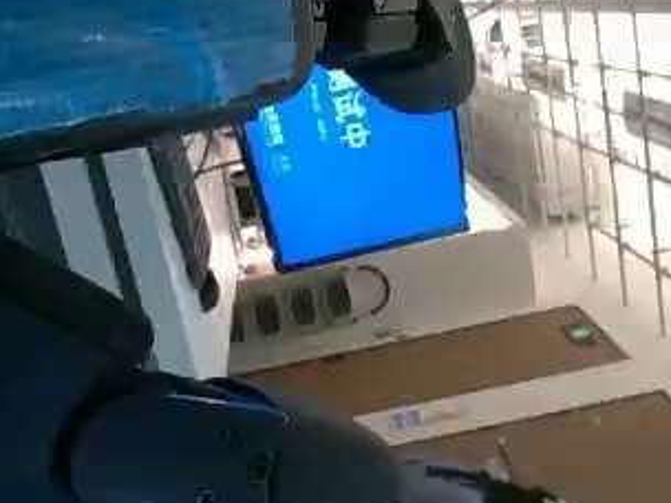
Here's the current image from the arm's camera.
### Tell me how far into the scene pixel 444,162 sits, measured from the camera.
About 138.0 centimetres from the camera.

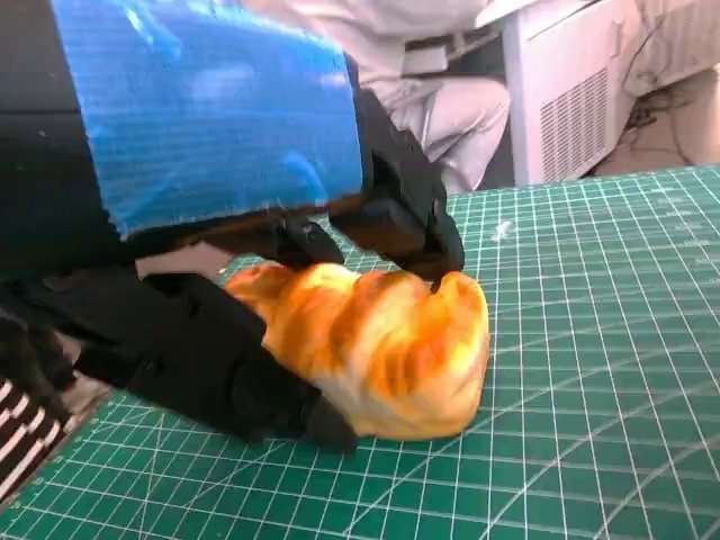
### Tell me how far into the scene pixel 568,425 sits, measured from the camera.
About 13.8 centimetres from the camera.

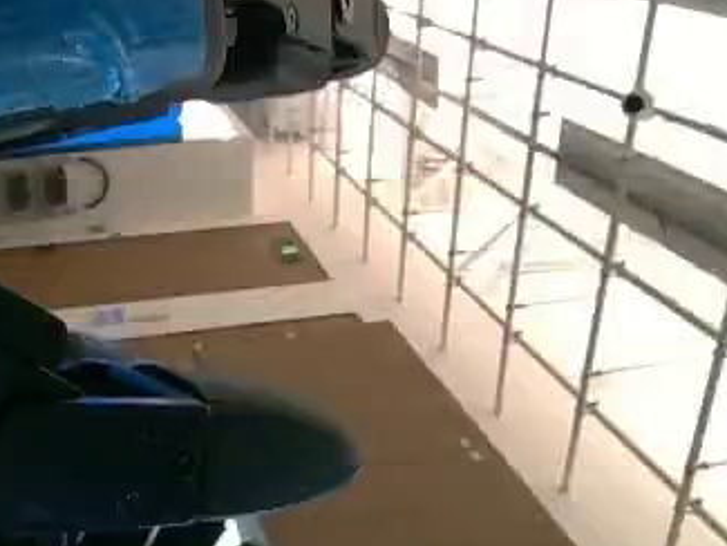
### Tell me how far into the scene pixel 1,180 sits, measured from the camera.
About 414.4 centimetres from the camera.

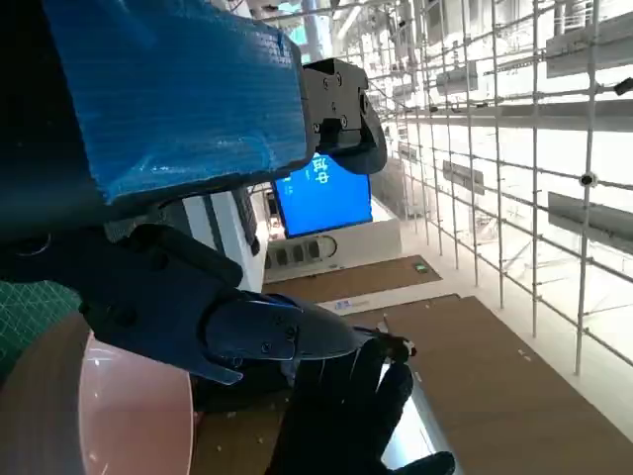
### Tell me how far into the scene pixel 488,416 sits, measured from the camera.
About 211.3 centimetres from the camera.

